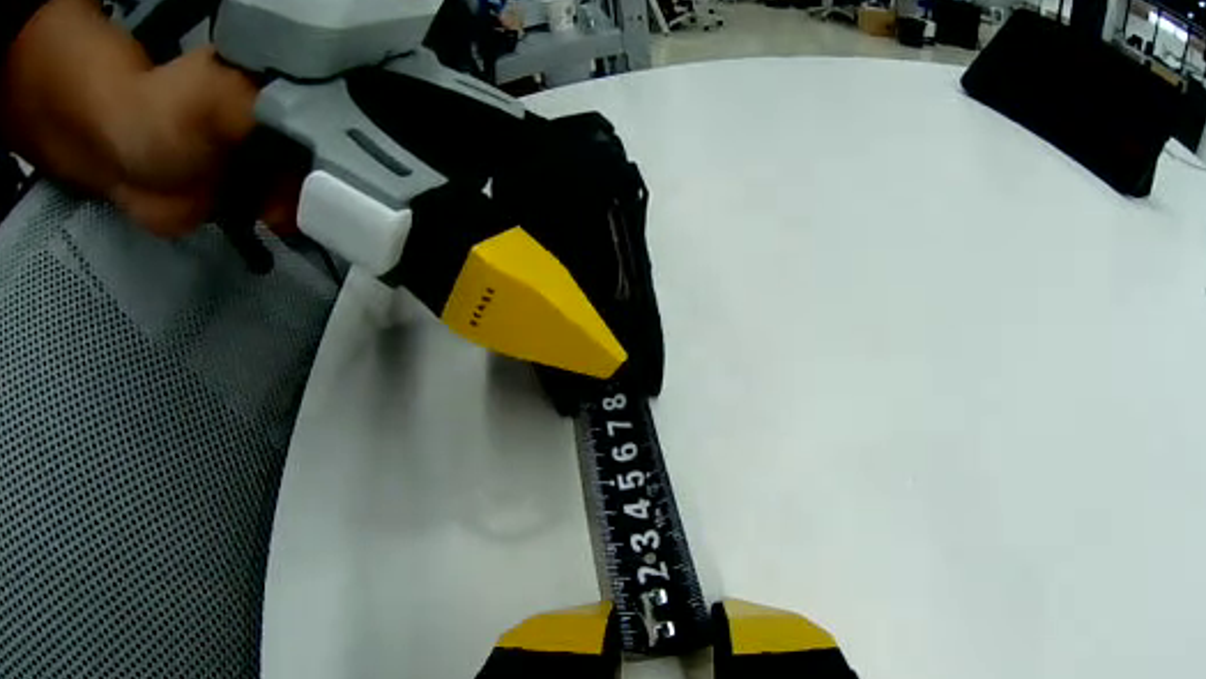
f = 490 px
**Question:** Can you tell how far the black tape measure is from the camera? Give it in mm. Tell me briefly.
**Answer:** I'd say 122 millimeters.

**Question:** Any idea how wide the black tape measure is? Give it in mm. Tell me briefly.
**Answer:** Maybe 25 millimeters.

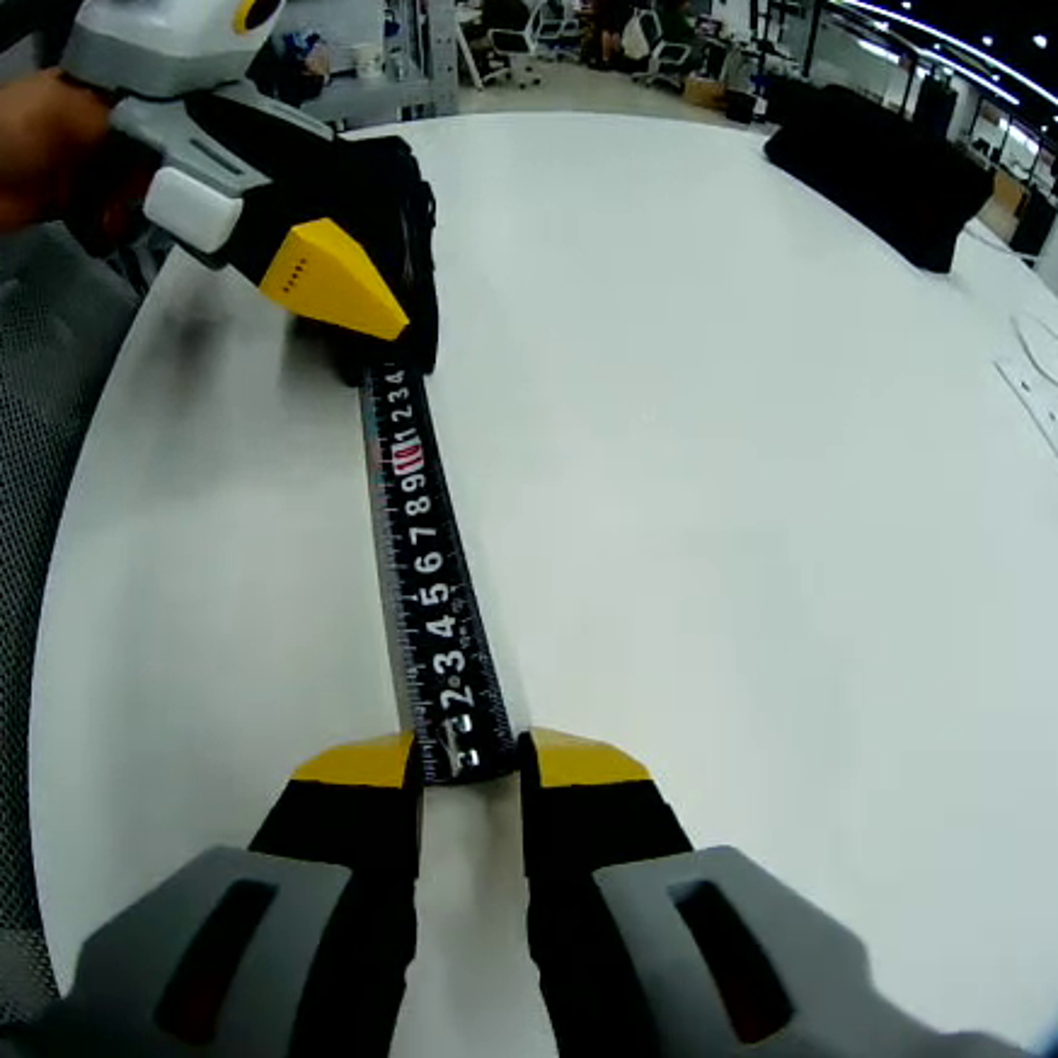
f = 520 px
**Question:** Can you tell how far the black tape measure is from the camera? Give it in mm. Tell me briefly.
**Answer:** I'd say 121 millimeters.

